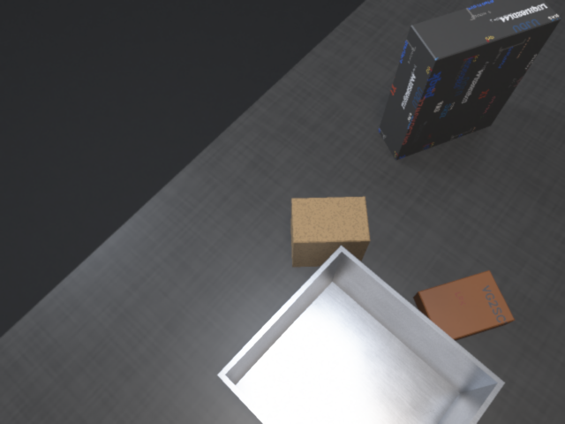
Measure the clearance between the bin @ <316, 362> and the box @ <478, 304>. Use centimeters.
1.3
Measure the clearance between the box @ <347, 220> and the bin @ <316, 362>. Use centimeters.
1.1
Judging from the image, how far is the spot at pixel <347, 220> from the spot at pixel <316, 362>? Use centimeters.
12.2
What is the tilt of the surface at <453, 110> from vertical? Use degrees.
0
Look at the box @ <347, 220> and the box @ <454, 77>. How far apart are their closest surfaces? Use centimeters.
8.6
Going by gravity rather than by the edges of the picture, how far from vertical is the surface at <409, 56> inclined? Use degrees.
0
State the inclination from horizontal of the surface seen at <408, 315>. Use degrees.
90
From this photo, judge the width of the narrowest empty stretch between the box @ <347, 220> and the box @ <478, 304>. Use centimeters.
5.5
